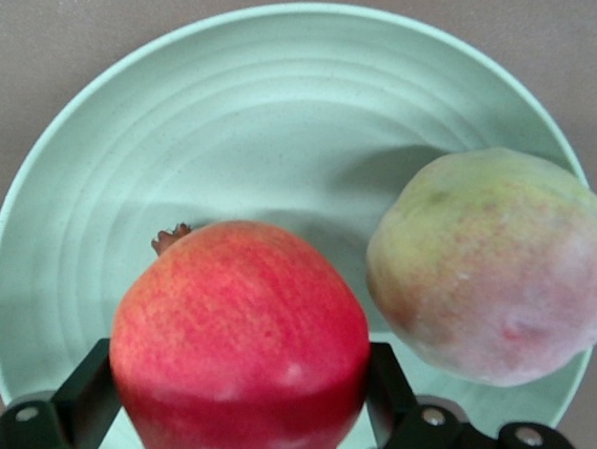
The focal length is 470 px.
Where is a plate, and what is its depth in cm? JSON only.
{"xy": [254, 99], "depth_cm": 17.2}
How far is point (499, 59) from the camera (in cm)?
18.3
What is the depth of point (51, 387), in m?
0.18
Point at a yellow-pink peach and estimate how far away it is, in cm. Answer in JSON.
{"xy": [500, 263], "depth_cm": 13.2}
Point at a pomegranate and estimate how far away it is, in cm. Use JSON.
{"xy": [242, 335], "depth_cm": 12.0}
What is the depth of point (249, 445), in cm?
11.6
